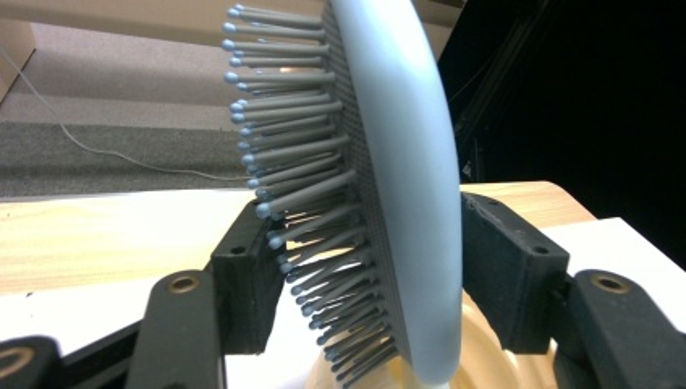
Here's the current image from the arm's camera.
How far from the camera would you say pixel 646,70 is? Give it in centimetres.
89.2
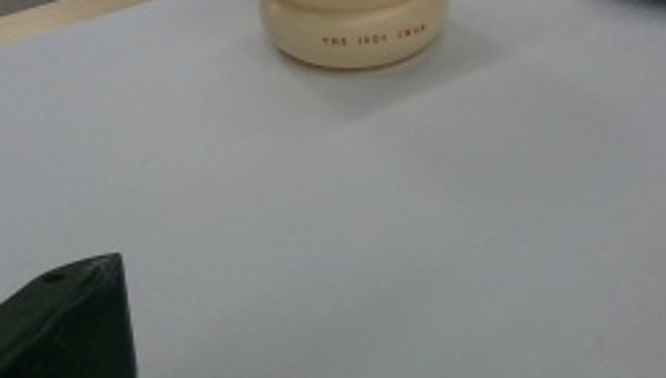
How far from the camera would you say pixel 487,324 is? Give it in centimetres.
19.1
